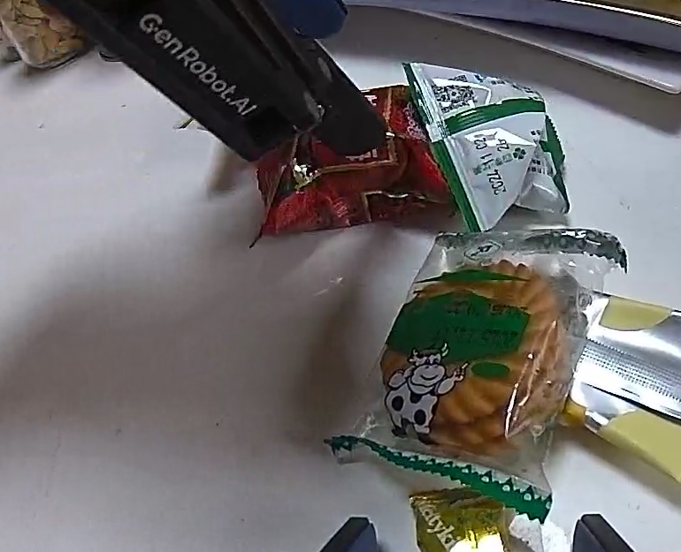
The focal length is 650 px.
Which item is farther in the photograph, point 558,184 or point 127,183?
point 127,183

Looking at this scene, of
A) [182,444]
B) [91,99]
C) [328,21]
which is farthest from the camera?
[91,99]

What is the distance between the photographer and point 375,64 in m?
0.309

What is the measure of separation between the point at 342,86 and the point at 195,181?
12.0 cm

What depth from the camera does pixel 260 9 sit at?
0.134m

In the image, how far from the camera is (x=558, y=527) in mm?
157

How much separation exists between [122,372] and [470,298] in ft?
0.425

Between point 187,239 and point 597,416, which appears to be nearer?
point 597,416

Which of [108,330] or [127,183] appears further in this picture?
[127,183]

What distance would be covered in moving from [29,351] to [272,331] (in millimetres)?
109

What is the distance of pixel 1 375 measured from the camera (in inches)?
9.65

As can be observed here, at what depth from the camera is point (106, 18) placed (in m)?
0.104

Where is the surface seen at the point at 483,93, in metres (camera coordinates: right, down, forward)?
(0.047, -0.064, 0.219)

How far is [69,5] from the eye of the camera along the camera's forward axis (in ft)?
0.328

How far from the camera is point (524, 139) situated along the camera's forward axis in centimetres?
21.2

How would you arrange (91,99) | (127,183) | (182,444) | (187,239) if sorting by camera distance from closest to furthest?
(182,444) < (187,239) < (127,183) < (91,99)

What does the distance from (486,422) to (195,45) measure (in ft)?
0.346

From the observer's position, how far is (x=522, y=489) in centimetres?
14.1

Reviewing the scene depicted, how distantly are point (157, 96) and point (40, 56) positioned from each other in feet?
0.447

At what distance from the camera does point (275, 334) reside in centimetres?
22.0

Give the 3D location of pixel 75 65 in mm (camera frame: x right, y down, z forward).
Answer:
(-181, -142, 402)

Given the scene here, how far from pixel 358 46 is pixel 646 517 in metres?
0.260

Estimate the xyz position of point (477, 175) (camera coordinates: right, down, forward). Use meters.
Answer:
(0.043, -0.033, 0.208)
